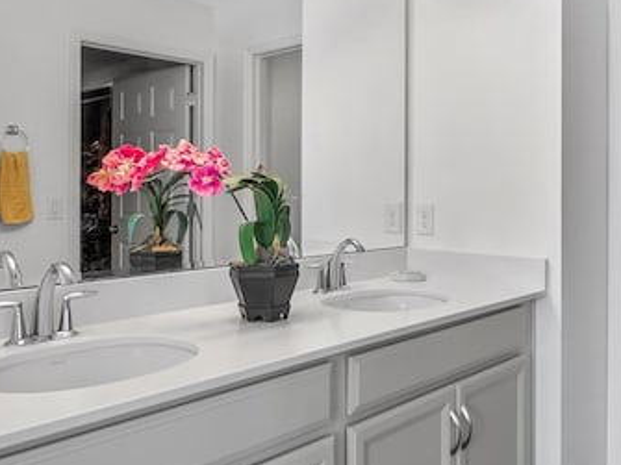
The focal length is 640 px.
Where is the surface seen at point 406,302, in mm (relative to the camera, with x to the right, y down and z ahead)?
(311, 227, 2076)

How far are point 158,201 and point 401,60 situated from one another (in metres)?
1.18

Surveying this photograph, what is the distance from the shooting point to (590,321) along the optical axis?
2.20 meters

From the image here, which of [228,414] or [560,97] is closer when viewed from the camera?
[228,414]

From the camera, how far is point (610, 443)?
91.7 inches

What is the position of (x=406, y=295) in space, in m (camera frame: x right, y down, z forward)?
(0.31, 0.20, 2.08)

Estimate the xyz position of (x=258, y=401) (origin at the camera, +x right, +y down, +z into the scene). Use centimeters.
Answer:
(-9, 30, 117)

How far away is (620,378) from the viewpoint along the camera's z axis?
2.30m

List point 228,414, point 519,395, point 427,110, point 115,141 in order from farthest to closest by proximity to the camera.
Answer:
point 427,110, point 519,395, point 115,141, point 228,414

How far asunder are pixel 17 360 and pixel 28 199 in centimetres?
40

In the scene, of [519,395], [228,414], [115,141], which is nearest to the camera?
[228,414]

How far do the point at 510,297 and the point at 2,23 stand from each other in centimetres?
150

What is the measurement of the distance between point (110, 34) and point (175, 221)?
0.50 m

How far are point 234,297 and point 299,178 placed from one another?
0.52 m

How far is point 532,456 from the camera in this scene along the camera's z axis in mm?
2046

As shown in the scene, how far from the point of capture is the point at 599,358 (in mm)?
2268

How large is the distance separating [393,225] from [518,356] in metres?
0.68

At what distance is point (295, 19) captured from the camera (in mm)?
2103

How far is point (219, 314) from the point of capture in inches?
64.2

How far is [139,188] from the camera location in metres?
1.60

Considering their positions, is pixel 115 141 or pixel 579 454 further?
pixel 579 454

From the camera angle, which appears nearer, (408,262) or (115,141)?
(115,141)

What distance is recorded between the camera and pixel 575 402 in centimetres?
212
